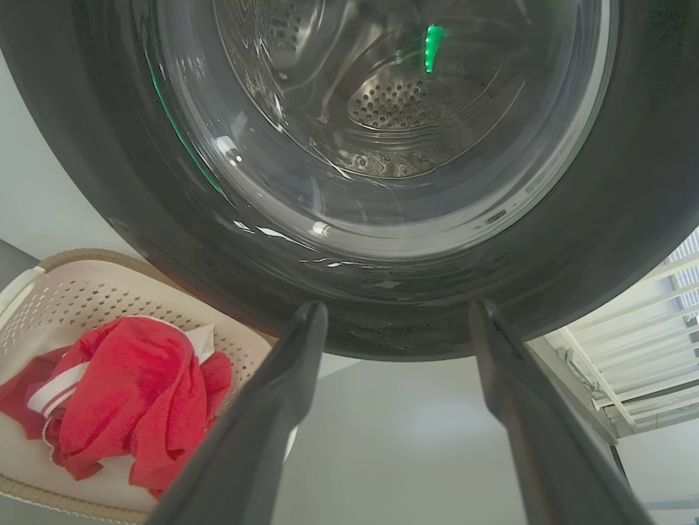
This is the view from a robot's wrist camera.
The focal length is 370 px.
1. Quick one: depth of the surface at [322, 59] (cm)? Return JSON.
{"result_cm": 33.9}
2. I want to know how far the surface at [19, 237] is from the camera. I need it in cm. Return JSON.
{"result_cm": 47.0}
3. What's the camera's distance to the surface at [110, 249] (cm)? Return JSON.
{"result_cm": 46.1}
4. how far apart the surface at [110, 249] and the surface at [33, 202]
I need it in cm. Return JSON.
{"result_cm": 8.4}
5. Which object has the greater depth, the surface at [68, 473] or the surface at [17, 268]? Return JSON.
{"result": "surface at [17, 268]"}
